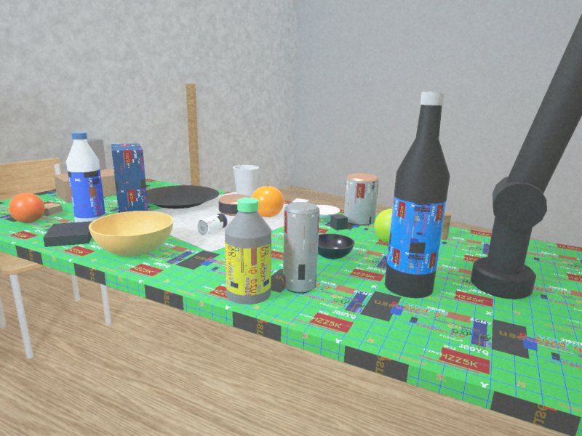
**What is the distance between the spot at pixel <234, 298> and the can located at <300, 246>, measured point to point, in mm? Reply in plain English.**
The spot at pixel <234, 298> and the can located at <300, 246> sit about 123 millimetres from each other.

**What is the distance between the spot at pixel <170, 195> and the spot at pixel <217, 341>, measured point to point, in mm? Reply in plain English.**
The spot at pixel <170, 195> and the spot at pixel <217, 341> sit about 1161 millimetres from each other.

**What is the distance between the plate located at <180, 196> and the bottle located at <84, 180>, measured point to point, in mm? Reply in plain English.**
The plate located at <180, 196> and the bottle located at <84, 180> sit about 292 millimetres from each other.

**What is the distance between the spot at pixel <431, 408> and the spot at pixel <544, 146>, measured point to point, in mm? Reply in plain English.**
The spot at pixel <431, 408> and the spot at pixel <544, 146> sit about 1434 millimetres from each other.

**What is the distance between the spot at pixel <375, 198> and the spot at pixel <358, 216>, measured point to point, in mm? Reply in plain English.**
The spot at pixel <375, 198> and the spot at pixel <358, 216> sit about 57 millimetres from each other.

